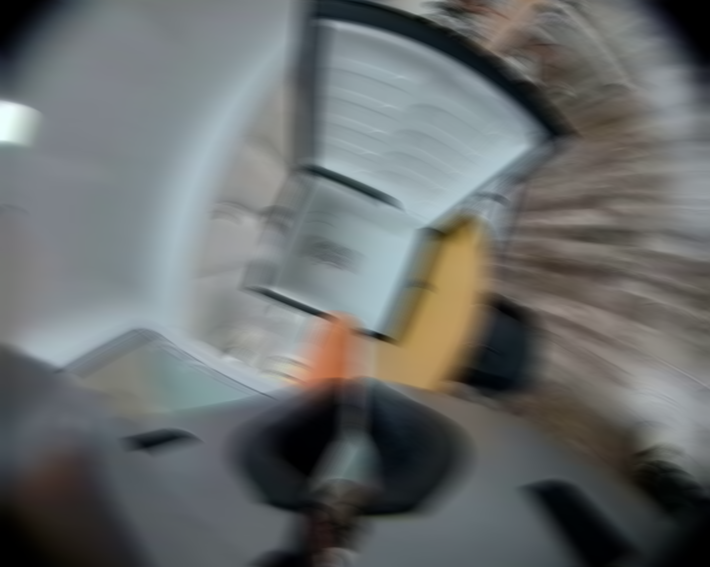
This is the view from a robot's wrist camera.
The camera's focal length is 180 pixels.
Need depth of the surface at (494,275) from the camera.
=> Roughly 109 centimetres.
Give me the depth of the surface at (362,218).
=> It's about 70 centimetres away.
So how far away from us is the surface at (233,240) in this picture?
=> Depth: 312 centimetres.
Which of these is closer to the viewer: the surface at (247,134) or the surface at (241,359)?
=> Should be the surface at (247,134).
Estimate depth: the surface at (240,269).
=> The camera is 362 centimetres from the surface at (240,269).
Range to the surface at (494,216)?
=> 121 centimetres from the camera.
